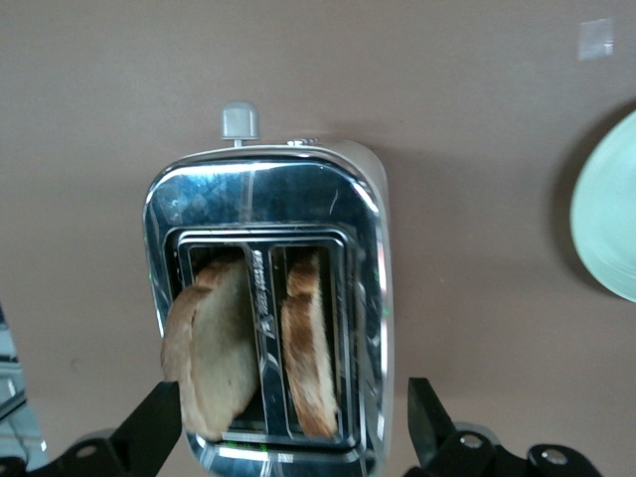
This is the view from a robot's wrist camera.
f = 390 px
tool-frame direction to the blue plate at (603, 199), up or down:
up
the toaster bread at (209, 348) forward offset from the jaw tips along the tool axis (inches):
2.3
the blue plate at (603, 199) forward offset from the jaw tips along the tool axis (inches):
7.5
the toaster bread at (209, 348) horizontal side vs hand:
left
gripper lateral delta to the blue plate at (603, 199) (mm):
right by 267
